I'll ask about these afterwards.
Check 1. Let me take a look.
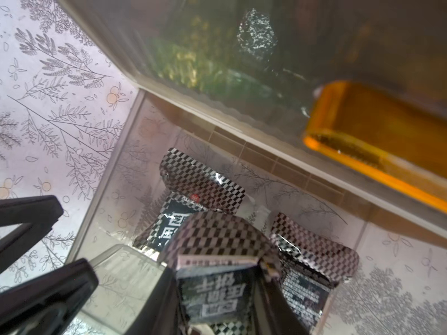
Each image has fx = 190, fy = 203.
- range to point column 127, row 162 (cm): 17.4
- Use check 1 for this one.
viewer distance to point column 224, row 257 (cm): 7.4
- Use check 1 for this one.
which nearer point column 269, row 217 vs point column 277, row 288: point column 277, row 288
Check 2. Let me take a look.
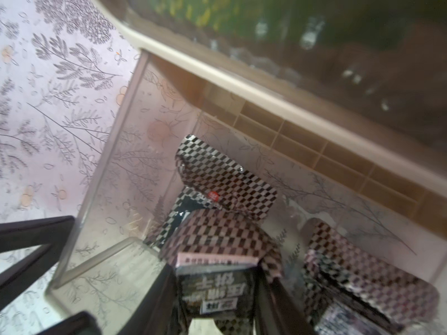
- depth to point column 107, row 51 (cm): 15.3
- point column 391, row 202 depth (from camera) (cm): 12.6
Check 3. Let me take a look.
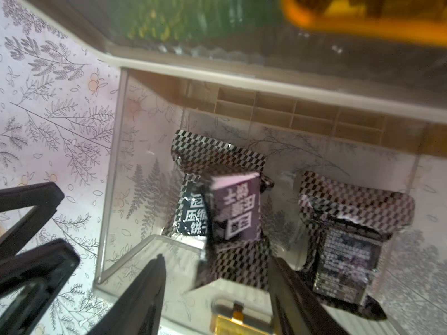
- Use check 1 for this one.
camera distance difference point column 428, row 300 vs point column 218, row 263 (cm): 9.5
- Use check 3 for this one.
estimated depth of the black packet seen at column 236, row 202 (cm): 11.5
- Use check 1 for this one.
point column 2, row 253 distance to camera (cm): 10.5
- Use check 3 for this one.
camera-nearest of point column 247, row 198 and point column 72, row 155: point column 247, row 198
